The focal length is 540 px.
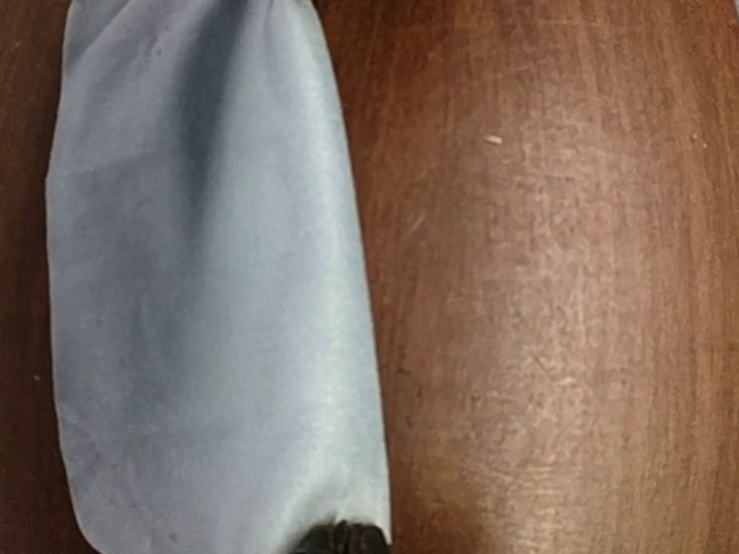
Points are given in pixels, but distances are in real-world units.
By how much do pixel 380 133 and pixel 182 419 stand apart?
7.1cm

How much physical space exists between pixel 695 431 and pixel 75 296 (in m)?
0.14

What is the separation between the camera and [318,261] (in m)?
0.10

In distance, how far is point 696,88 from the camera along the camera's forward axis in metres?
0.11

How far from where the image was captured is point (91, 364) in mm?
102

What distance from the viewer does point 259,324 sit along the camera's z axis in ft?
0.33

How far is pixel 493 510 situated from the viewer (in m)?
0.10

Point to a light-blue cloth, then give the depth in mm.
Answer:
[214,269], 102 mm

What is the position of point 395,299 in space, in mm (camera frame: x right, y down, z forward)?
(5, 4, 104)

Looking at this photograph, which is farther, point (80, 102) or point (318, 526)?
point (80, 102)

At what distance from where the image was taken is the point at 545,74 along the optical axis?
0.11 m

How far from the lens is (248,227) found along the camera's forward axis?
0.10m

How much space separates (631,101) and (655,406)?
6.8cm

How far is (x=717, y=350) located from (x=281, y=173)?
10.1 cm

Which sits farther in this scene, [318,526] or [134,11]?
[134,11]

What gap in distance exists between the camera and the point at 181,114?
0.355 ft

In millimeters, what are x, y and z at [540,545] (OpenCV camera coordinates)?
(35, 54, 96)
